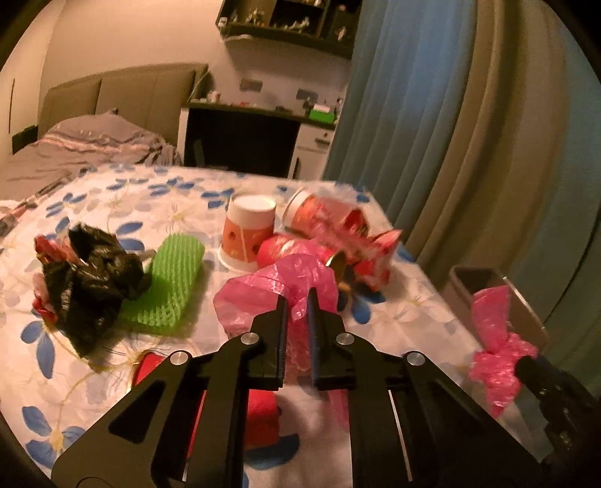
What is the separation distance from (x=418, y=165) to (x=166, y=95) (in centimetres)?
160.2

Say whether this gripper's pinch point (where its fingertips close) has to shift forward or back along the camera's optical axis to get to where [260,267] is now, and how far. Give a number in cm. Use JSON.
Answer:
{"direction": "forward", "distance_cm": 12.1}

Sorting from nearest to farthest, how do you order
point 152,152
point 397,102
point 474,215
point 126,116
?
point 474,215, point 397,102, point 152,152, point 126,116

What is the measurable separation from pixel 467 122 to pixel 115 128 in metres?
1.803

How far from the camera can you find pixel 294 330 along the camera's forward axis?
0.385 feet

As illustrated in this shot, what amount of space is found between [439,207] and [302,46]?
5.614ft

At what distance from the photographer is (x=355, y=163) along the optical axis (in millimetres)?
985

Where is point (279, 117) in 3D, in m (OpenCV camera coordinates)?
(-0.105, -0.720, 1.204)

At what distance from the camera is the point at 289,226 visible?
0.352m

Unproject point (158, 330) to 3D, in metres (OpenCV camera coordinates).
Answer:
(-0.119, 0.078, 0.158)

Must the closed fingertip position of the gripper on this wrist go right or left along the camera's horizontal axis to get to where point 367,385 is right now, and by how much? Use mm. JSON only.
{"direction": "right", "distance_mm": 21}

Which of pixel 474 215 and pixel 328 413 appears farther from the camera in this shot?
pixel 474 215

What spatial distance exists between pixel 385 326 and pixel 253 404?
0.631ft

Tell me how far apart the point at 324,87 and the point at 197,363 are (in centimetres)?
199.8

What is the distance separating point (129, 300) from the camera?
0.160m

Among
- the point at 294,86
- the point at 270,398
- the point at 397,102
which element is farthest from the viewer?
the point at 294,86

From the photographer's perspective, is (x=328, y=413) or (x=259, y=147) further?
(x=259, y=147)

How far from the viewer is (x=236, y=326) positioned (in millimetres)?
137

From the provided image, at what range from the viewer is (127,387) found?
112 millimetres

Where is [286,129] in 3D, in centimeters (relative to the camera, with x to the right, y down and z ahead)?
(-6.7, -68.5, 130.6)

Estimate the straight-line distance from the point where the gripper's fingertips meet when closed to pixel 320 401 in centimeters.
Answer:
10.2

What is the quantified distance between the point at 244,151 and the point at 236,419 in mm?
1609

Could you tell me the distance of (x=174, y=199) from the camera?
0.374 m

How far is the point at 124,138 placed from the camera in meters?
1.043

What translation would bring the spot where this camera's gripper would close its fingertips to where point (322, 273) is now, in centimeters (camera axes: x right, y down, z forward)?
(1.5, -1.5, 0.1)

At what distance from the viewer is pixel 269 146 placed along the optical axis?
1.404 m
